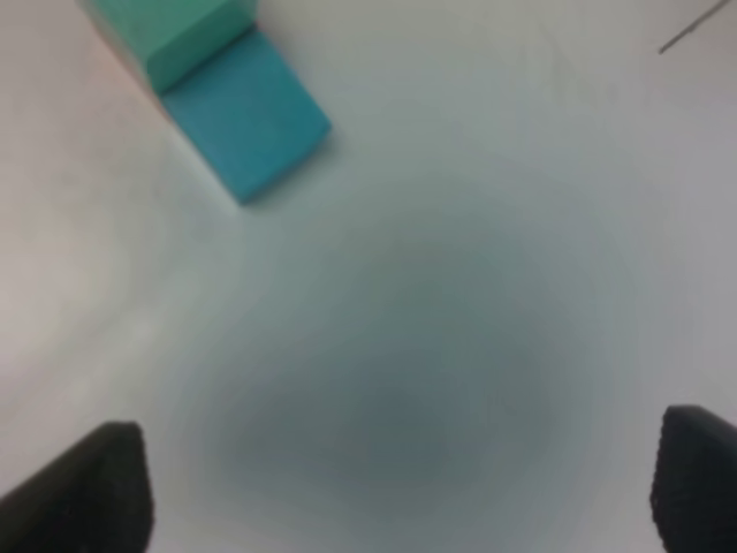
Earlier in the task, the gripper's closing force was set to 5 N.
The surface at (405, 536) is how far from the green cube at pixel (174, 32)? [inches] Return JSON.
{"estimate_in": 7.9}
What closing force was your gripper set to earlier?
The gripper's closing force was set to 5 N.
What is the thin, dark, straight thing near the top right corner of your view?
It's a thin dark line or stick-like object on the pale surface, but I can't tell exactly what it is.
Quick one: depth of the green cube at pixel (174, 32)? [inches] Return JSON.
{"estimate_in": 8.5}
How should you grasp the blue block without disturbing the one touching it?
Grip its two free opposite sides, lift straight up.
Depth estimate for the surface at (184, 430), please. [inches] Return JSON.
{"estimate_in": 10.1}
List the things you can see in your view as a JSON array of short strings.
["green block", "blue block", "thin dark line", "pale tabletop", "two dark gripper fingertips"]
